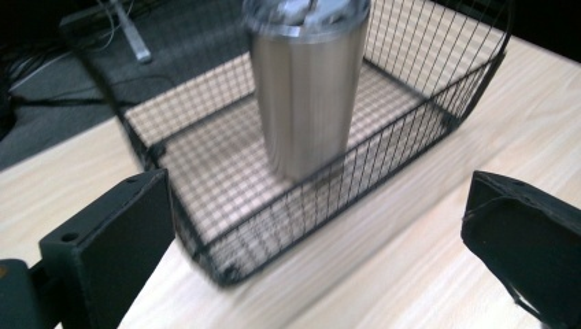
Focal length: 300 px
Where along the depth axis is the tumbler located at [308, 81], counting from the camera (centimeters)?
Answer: Approx. 20.4 centimeters
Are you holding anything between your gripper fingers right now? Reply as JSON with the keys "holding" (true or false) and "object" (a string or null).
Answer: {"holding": false, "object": null}
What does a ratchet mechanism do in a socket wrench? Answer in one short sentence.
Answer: It lets the handle swing back freely while turning the fastener in only one direction.
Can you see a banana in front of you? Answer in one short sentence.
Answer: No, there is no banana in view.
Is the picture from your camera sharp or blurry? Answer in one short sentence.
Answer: The picture is somewhat blurry.
